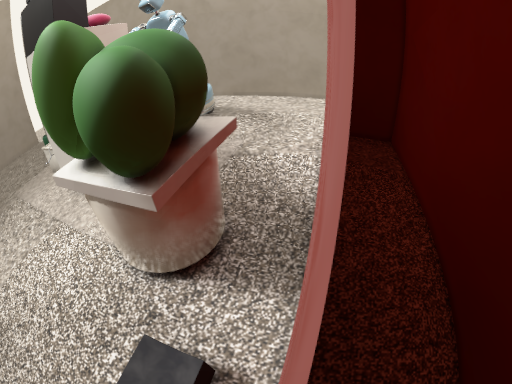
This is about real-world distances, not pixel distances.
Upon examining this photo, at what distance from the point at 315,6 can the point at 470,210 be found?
7.792 ft

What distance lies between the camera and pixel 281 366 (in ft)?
1.433

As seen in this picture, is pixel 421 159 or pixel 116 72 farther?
pixel 421 159

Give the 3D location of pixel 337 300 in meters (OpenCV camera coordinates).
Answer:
(0.228, 0.304, 0.572)

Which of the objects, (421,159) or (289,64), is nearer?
(421,159)

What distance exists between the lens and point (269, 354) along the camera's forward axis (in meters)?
0.465

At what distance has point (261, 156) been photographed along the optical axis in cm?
128.3

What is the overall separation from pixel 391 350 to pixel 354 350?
10.4 cm

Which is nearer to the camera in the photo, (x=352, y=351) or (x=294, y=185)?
(x=352, y=351)

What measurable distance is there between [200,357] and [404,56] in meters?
1.737

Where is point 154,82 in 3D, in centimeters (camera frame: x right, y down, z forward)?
(-17.0, -18.3, 33.1)

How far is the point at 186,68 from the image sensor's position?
1.384ft

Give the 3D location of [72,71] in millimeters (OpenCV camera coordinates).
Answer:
(-395, -259, 339)

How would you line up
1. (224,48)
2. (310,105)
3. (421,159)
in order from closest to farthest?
(421,159), (310,105), (224,48)

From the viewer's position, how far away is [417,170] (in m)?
0.939

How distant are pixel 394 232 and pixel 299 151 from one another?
2.402 feet

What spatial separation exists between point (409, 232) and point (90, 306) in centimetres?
116.1

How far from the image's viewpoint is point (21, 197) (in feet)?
3.589

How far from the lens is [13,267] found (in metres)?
0.615

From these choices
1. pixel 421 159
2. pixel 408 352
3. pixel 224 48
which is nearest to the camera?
pixel 408 352

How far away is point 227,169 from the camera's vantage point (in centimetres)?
118.4

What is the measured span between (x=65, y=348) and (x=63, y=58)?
0.779m

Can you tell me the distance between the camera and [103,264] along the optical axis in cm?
69.2
